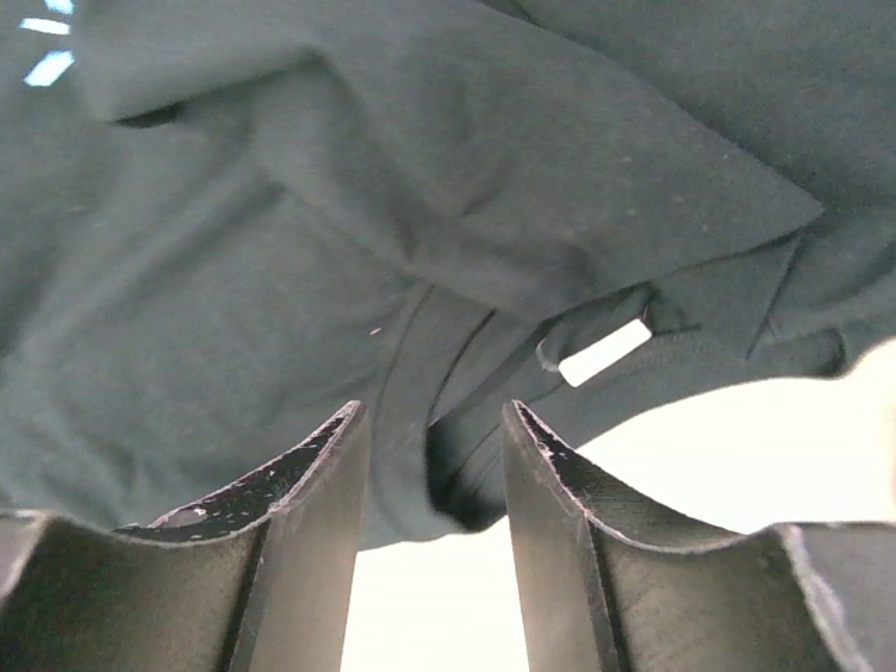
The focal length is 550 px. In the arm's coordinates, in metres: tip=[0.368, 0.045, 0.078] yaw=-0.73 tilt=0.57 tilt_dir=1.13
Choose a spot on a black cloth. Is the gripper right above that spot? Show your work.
Black cloth: pixel (464, 308)
Where the gripper would land: (463, 348)
Error right in the image ≈ -0.001 m
Error up in the image ≈ 0.014 m
Image right, in the arm's axes = (cos(yaw), sin(yaw)) = (cos(-0.73), sin(-0.73)) = (0.745, -0.667)
Image up, in the arm's axes = (-sin(yaw), cos(yaw)) = (0.667, 0.745)
Move = error right * image right + error up * image up = -0.001 * (0.745, -0.667) + 0.014 * (0.667, 0.745) = (0.009, 0.011) m
Target = tip + move = (0.368, 0.045) + (0.009, 0.011) = (0.377, 0.056) m
Length of the move = sqrt(0.009^2 + 0.011^2) = 0.014 m
Lined up (within 0.02 m)? 0.014 < 0.02, so yes
